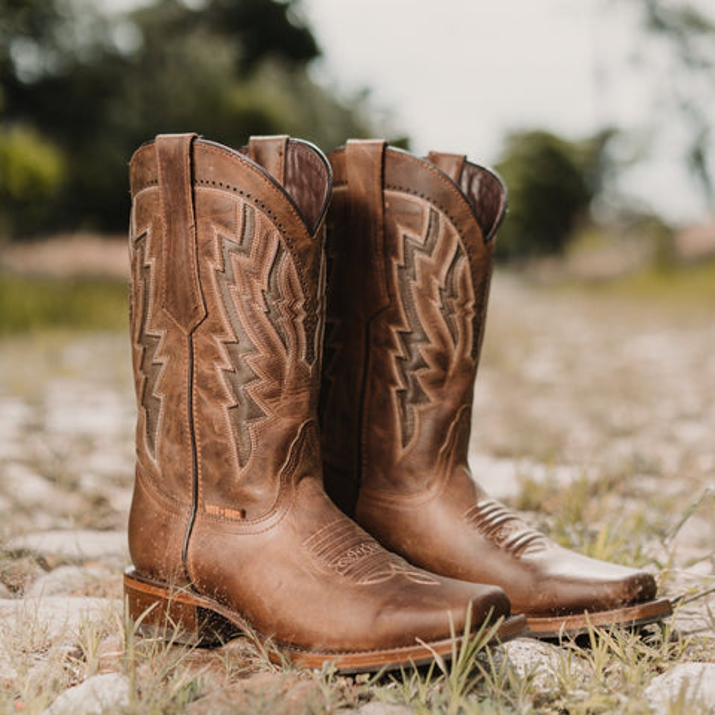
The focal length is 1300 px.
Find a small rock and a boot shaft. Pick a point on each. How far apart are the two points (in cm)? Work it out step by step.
Small rock: at (72, 545), depth ≈ 112.7 cm
Boot shaft: at (225, 318), depth ≈ 88.9 cm
Gap in the image plane ≈ 24.8 cm
Depth gap = 112.7 − 88.9 = 23.8 cm
Total distance = √(gap in the image plane² + depth gap²) = √(24.8² + 23.8²) = 34.4 cm
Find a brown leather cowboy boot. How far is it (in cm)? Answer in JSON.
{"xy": [255, 425], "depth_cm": 89.9}
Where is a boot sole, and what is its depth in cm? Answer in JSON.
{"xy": [228, 623], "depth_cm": 90.5}
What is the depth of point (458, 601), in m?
0.83
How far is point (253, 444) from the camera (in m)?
0.90
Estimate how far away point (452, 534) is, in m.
0.97
